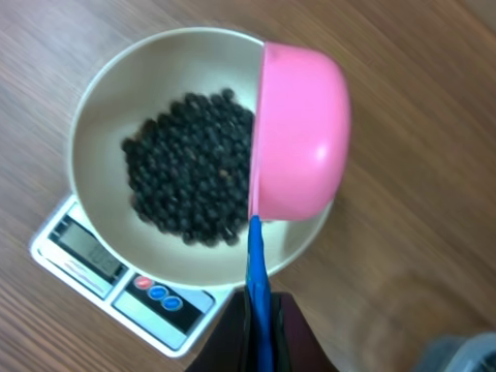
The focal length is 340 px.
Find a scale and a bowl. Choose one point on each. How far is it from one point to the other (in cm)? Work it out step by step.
Scale: at (167, 313), depth ≈ 27.5 cm
Bowl: at (199, 60), depth ≈ 24.5 cm
Gap across the image ≈ 20.0 cm
Depth gap = 27.5 - 24.5 = 3.0 cm
Distance = sqrt(gap across the image^2 + depth gap^2) = sqrt(20.0^2 + 3.0^2) = 20.2 cm
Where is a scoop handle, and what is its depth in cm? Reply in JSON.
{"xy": [254, 288], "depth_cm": 8.6}
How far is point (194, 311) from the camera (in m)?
0.277
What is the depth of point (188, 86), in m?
0.265
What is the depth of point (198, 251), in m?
0.254
